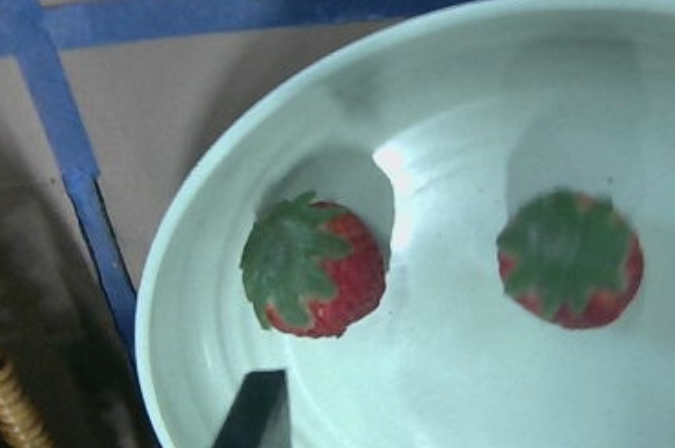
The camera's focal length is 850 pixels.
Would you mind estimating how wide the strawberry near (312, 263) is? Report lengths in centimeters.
My estimate is 3.1 centimeters.
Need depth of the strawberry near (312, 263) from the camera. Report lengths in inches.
About 7.1 inches.
